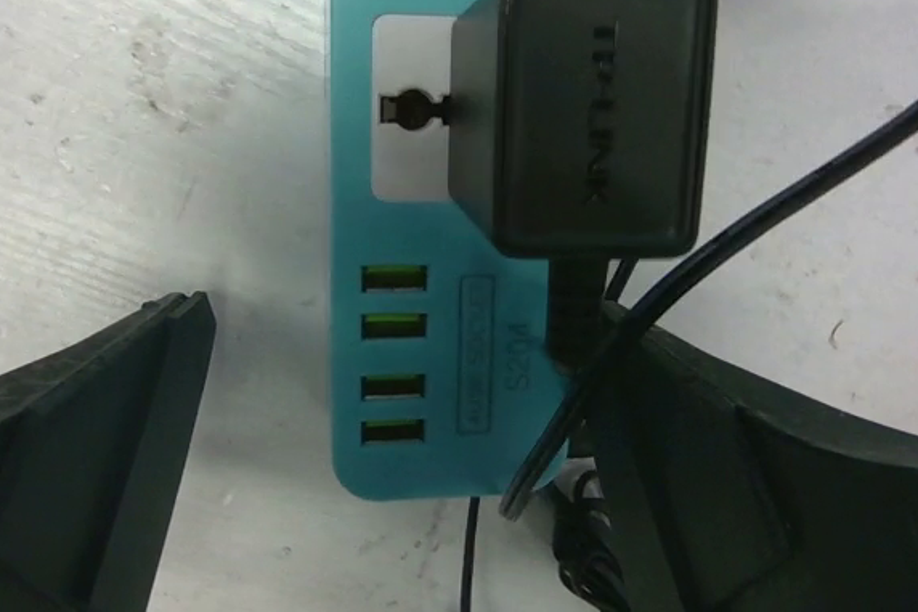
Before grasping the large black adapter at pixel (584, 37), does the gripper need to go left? No.
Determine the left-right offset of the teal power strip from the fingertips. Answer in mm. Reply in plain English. Something like 12 mm right.
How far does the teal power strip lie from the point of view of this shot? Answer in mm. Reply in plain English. Its depth is about 136 mm.
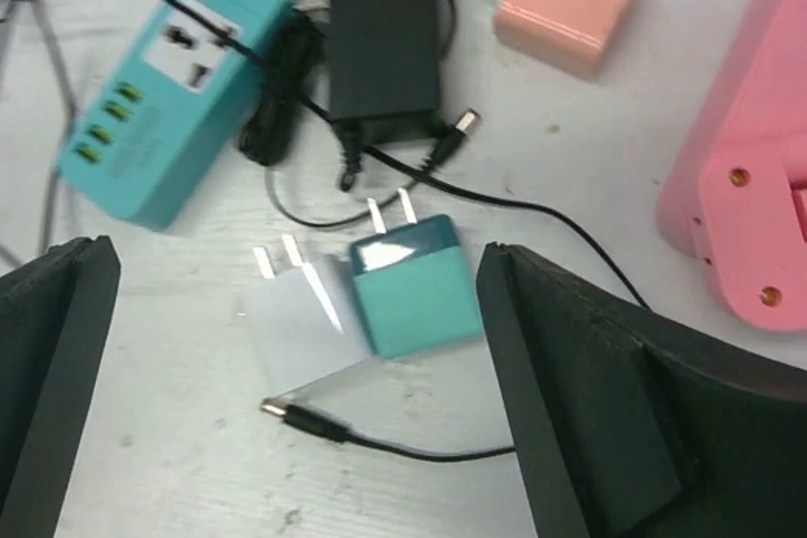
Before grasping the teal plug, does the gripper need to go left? No.
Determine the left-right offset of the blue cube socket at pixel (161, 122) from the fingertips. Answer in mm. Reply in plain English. Something like 58 mm left.
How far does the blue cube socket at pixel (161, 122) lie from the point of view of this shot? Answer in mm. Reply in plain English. Its depth is about 279 mm.
